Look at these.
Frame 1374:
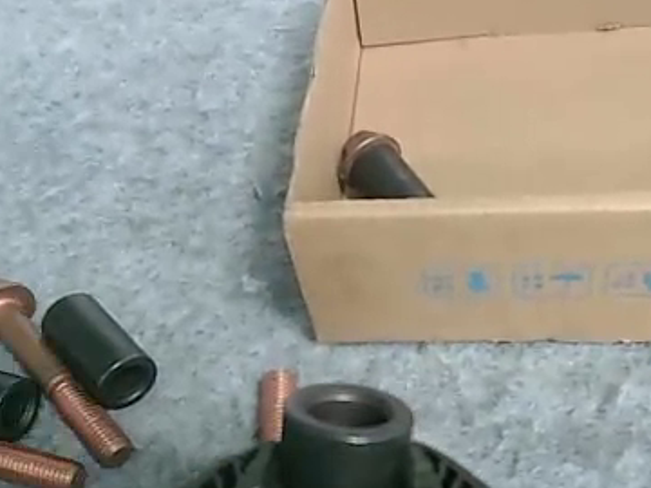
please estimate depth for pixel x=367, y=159 about 25.3 centimeters
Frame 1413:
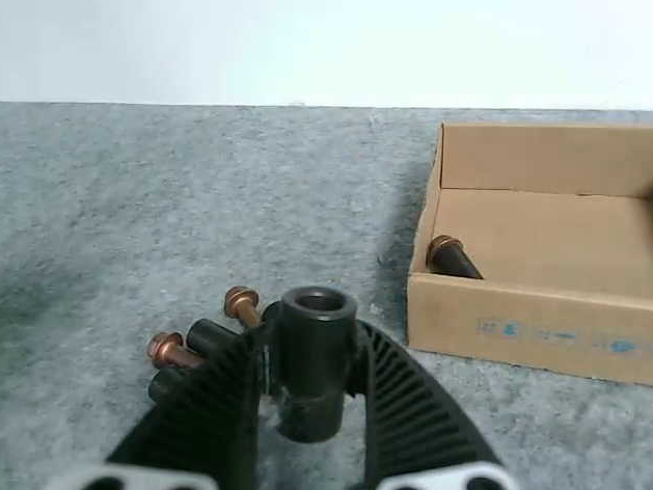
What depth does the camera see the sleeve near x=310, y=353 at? about 10.8 centimeters
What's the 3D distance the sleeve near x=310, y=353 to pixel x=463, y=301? about 11.4 centimeters
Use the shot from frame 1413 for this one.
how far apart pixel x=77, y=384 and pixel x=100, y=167 about 23.7 centimeters
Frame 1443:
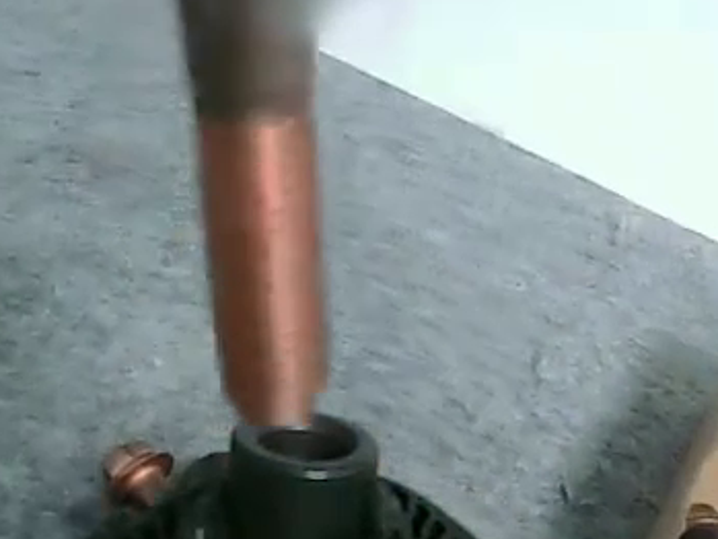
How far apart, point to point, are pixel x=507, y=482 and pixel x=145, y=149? about 20.8 centimeters
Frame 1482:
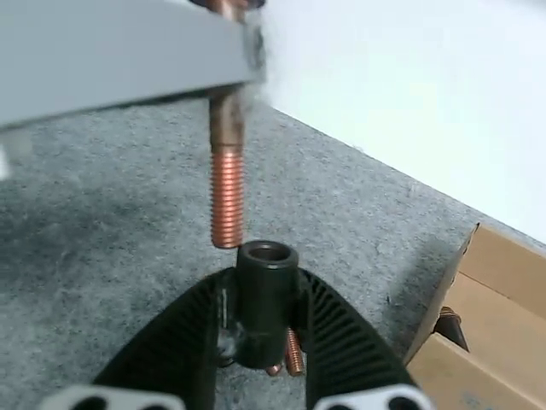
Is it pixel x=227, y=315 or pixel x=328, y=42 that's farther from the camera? pixel x=328, y=42
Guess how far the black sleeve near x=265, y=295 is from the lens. about 10.8 centimeters
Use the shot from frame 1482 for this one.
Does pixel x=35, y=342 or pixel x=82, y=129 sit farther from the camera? pixel x=82, y=129
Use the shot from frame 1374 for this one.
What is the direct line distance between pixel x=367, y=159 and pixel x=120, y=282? about 8.6 centimeters
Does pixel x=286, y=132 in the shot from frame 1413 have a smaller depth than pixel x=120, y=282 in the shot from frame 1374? no
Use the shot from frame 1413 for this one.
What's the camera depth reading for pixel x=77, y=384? about 24.7 centimeters
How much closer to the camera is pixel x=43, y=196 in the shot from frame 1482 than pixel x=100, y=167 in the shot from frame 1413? 13.1 centimeters
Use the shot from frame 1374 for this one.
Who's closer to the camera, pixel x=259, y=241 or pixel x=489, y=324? pixel x=489, y=324
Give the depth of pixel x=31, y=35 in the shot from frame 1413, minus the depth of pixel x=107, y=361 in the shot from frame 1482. 30.2 centimeters
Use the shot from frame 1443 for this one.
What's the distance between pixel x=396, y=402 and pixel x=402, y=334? about 3.6 centimeters
